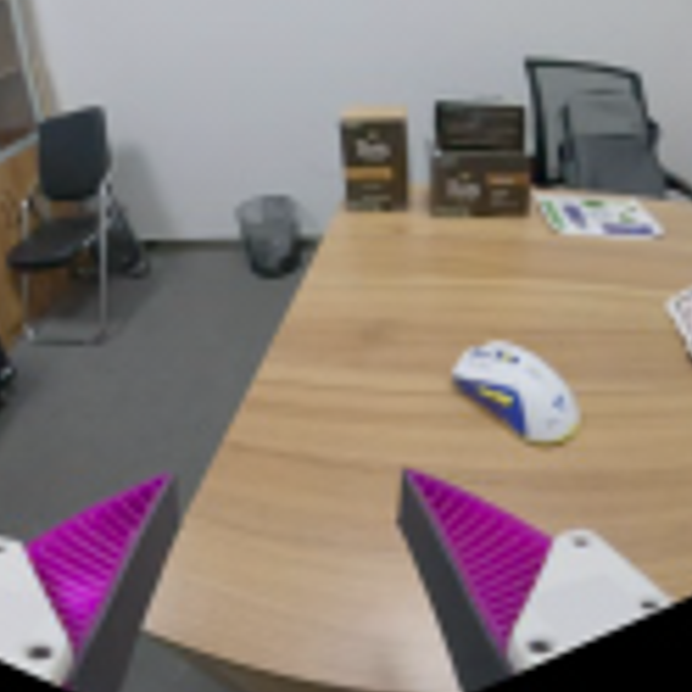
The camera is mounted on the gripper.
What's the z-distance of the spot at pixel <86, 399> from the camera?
58.9 in.
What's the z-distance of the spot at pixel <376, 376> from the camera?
17.8 in.
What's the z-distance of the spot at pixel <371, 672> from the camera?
9.6 in.
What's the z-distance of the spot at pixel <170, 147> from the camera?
77.7 in.
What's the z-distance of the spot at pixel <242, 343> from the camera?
66.9 in.
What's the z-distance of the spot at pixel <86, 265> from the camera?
85.3 in.
